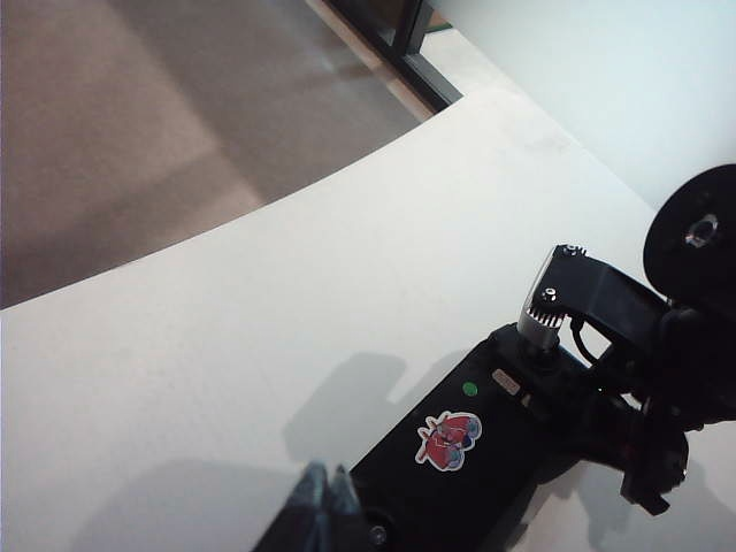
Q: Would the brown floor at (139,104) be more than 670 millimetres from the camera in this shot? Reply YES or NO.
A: YES
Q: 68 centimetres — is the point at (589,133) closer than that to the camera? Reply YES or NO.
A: NO
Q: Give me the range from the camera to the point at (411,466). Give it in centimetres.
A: 31.5 centimetres
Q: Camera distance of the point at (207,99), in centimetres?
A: 162.1 centimetres
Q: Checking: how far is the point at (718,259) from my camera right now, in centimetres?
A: 22.3 centimetres
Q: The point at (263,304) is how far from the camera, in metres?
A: 0.386 metres
